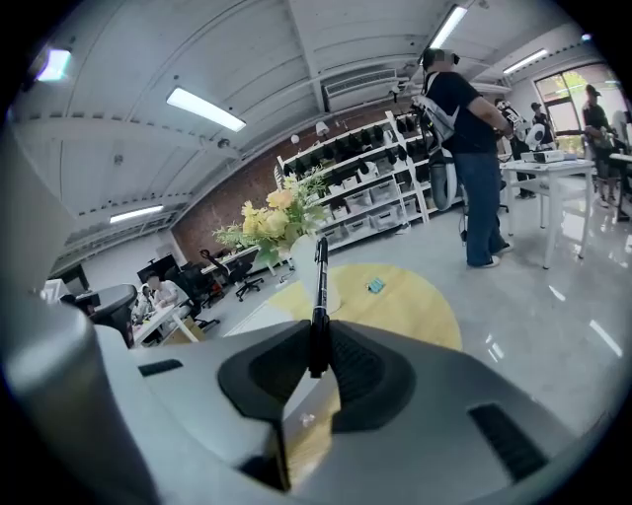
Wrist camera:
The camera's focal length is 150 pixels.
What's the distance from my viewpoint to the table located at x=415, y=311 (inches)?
9.8 in.
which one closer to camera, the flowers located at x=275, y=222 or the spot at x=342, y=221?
The flowers located at x=275, y=222.
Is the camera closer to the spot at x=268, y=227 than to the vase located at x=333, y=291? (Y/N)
Y.
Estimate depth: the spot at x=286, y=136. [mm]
2587 mm.
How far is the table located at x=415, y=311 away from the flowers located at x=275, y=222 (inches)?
12.5 in.
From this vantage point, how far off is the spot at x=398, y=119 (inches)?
69.8 in.
